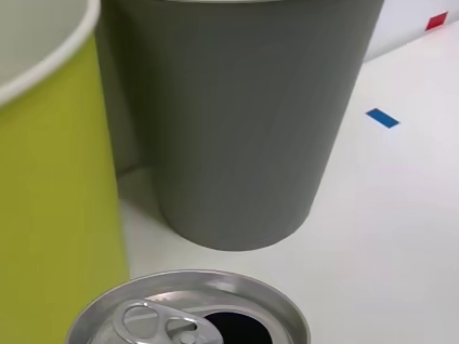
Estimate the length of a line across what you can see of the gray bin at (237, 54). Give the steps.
Physical size ≈ 16.8 cm
Opposite edges: (128, 101), (378, 14)
Apparent size = √((378 − 128)² + (101 − 14)²) = 265 px
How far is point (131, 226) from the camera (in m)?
0.416
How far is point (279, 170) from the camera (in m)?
0.309
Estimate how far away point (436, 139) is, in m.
0.484
